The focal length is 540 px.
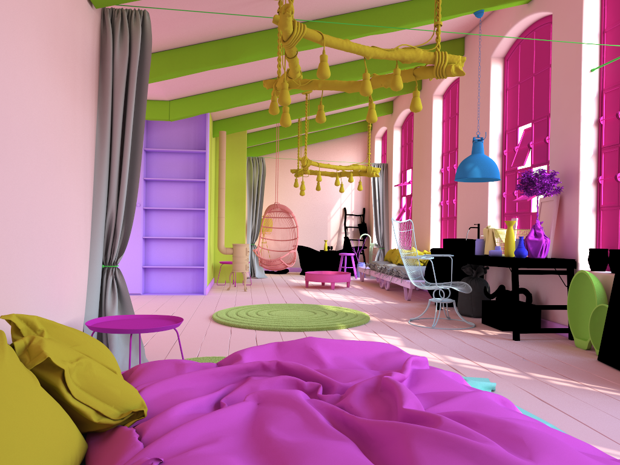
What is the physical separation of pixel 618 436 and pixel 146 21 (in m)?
4.23

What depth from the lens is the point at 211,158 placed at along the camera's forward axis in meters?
9.54

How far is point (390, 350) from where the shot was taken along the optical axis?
2.91m

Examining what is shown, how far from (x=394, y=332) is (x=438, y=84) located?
5.49 meters

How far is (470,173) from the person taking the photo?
20.2 ft

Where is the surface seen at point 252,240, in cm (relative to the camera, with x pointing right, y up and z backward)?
(-132, -5, -1230)

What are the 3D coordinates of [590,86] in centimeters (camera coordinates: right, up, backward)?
(284, 154, -544)

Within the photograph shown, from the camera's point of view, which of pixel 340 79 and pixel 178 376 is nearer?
pixel 178 376

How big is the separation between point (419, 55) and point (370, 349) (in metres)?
2.48

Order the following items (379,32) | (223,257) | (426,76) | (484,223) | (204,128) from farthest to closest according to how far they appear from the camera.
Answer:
1. (223,257)
2. (204,128)
3. (484,223)
4. (379,32)
5. (426,76)

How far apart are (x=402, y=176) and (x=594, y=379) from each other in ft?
28.6

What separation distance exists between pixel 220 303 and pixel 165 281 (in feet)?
5.02

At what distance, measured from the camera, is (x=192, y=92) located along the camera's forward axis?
772cm

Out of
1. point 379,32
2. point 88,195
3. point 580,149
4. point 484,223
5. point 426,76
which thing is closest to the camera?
point 88,195

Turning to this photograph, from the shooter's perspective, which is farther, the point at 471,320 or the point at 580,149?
the point at 471,320

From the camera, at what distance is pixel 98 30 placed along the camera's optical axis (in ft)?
13.5

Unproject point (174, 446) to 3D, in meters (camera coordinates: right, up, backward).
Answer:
(-0.42, -0.63, -1.64)

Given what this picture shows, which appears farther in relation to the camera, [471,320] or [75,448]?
[471,320]

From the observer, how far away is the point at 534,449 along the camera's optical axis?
1.61 m

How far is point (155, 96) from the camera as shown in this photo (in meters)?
7.59

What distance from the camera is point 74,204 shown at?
11.8 ft

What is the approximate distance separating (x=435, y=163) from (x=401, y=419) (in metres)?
8.47

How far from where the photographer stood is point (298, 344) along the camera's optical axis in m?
2.68
